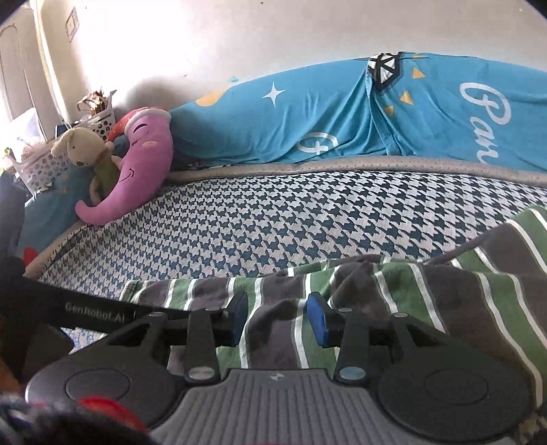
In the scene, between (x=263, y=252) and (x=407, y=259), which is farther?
(x=263, y=252)

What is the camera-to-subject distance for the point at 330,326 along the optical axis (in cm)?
8.8

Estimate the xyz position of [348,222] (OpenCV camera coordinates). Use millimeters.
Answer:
(82, -1, 277)

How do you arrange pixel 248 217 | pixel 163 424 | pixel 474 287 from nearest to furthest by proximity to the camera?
pixel 163 424
pixel 474 287
pixel 248 217

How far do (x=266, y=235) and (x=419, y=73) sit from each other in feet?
1.062

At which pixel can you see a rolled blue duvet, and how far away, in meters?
[343,112], 0.372 meters

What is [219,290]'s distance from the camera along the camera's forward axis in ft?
0.799

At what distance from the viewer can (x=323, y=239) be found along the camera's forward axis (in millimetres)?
270

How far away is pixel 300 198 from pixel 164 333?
11.46 inches

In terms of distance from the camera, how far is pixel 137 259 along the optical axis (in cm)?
36.7

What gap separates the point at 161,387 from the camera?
0.151 feet

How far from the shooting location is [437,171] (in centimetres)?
30.3

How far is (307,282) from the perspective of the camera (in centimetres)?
21.6

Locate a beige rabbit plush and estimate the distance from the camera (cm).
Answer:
(85, 150), 49.8 cm

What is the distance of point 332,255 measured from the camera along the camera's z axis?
9.75 inches

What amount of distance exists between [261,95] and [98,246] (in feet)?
1.419

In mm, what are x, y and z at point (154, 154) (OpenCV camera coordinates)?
(-250, -146, 491)

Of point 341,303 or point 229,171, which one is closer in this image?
point 341,303

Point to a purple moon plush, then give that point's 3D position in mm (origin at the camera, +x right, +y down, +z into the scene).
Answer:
(143, 163), at (-268, -124, 479)

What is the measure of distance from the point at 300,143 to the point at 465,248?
32.6 centimetres

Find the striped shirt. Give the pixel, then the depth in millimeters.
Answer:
(446, 291), 151 millimeters
